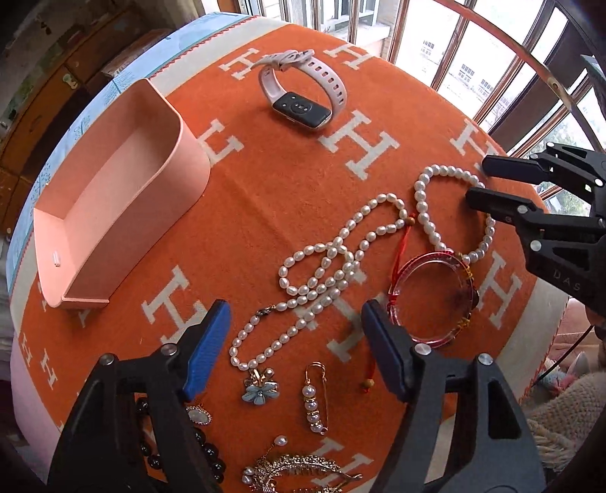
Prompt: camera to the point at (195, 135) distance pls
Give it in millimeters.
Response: About 165 mm from the camera.

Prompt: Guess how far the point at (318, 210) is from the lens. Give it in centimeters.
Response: It's roughly 14.2 cm from the lens.

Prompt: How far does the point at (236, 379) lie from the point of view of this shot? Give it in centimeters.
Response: Maybe 12.1 cm.

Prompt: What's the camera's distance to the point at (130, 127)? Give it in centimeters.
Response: About 16.6 cm from the camera.

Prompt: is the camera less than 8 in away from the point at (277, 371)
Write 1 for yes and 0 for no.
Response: 1

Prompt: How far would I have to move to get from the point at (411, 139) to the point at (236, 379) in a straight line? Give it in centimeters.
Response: Close to 20.6 cm.

